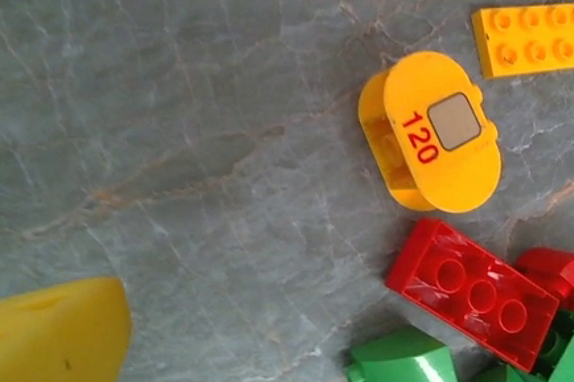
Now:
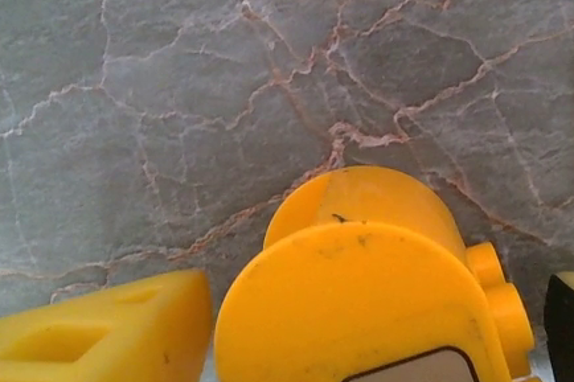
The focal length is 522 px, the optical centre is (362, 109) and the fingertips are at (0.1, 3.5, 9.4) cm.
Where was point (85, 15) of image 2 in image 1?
[271, 9]
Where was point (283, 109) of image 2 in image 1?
[360, 47]
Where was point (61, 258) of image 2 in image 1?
[260, 122]
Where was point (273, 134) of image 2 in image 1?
[356, 58]
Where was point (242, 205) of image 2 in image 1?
[346, 91]
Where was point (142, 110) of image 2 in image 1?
[299, 50]
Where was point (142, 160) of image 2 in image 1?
[300, 72]
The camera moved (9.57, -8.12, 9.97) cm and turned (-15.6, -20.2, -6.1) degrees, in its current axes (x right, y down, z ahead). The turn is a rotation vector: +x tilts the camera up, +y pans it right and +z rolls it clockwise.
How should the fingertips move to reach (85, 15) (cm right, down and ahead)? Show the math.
In image 1: (271, 9)
Lens distortion: small
With the camera's turn undone = (271, 9) rotated by (15.6, 20.2, 6.1) degrees = (479, -153)
Parallax in x = 479 - 85 = 394 px
Pixels from centre = 479 - 362 = 117 px
Depth = (focal length · move right - pixels from centre · move ahead) / parallax = (522 · 9.57 - 117 · 9.97) / 394 = (4995.54 - 1166.49) / 394 = 3829.05 / 394 = 9.7 cm
Right of the camera = (x - centre x) · depth / focal length = (85 - 362) · 9.7 / 522 = -5.1 cm
Down from the camera = (y - centre y) · depth / focal length = (15 - 109) · 9.7 / 522 = -1.7 cm
Offset = (right, down, depth) - fingertips = (-5.1, -1.7, 9.7) - (0.1, 3.5, 9.4) = (-5.2, -5.2, 0.3) cm
Between the fingers? no
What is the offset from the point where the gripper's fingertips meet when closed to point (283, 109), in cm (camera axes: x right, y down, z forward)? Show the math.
In image 1: (360, 47)
Lens distortion: small
With the camera's turn undone = (360, 47) rotated by (15.6, 20.2, 6.1) degrees = (576, -106)
Parallax in x = 576 - 283 = 293 px
Pixels from centre = 576 - 362 = 214 px
Depth = (focal length · move right - pixels from centre · move ahead) / parallax = (522 · 9.57 - 214 · 9.97) / 293 = (4995.54 - 2133.58) / 293 = 2861.96 / 293 = 9.8 cm
Right of the camera = (x - centre x) · depth / focal length = (283 - 362) · 9.8 / 522 = -1.5 cm
Down from the camera = (y - centre y) · depth / focal length = (109 - 109) · 9.8 / 522 = 0.0 cm
Offset = (right, down, depth) - fingertips = (-1.5, 0.0, 9.8) - (0.1, 3.5, 9.4) = (-1.6, -3.5, 0.4) cm
Between the fingers? no
